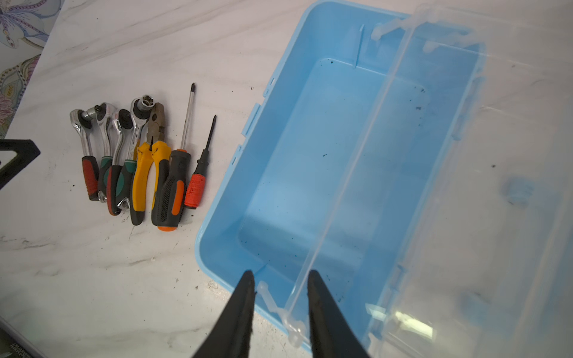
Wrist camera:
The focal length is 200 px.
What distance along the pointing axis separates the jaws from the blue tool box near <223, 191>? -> 96 mm
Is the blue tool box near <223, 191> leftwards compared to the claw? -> yes
